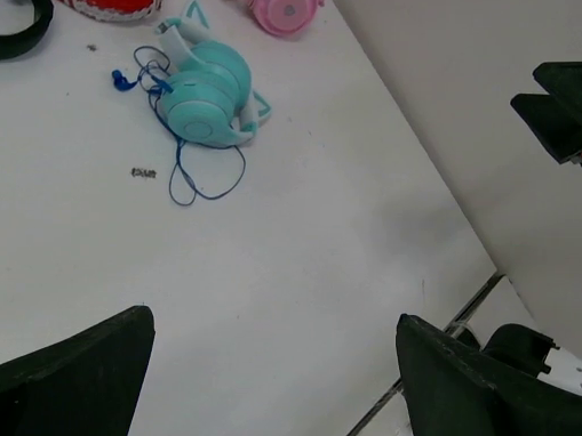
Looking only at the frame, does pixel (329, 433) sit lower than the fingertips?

Yes.

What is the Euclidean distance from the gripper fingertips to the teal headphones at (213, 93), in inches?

It measures 16.4 in.

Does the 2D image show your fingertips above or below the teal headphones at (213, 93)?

In the 2D image, the fingertips are below the teal headphones at (213, 93).

